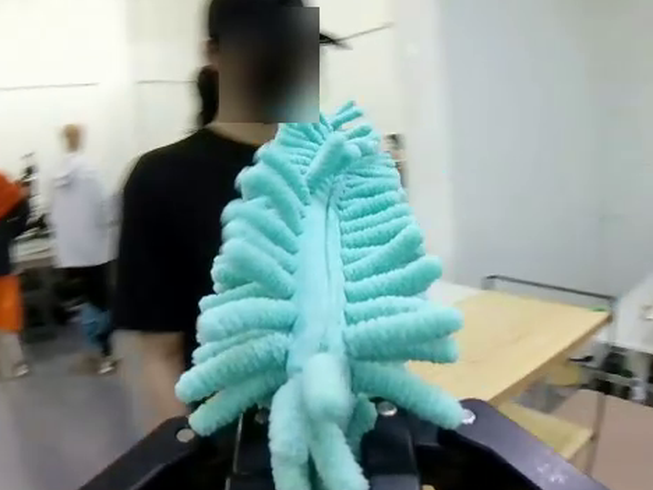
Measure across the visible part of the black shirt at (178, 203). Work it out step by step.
Actual size ≈ 31.7 cm
Edges: (140, 330), (202, 128)
Size in pixels = √((202 - 140)² + (330 - 128)²) = 211 px
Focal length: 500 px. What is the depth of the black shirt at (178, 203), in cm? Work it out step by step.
Depth = focal length × actual size / size in pixels = 500 × 31.7 / 211 = 75.1 cm
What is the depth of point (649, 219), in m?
2.786
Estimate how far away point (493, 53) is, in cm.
212.7
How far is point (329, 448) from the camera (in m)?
0.081
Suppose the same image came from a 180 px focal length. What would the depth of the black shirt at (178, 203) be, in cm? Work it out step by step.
Depth = focal length × actual size / size in pixels = 180 × 31.7 / 211 = 27.0 cm
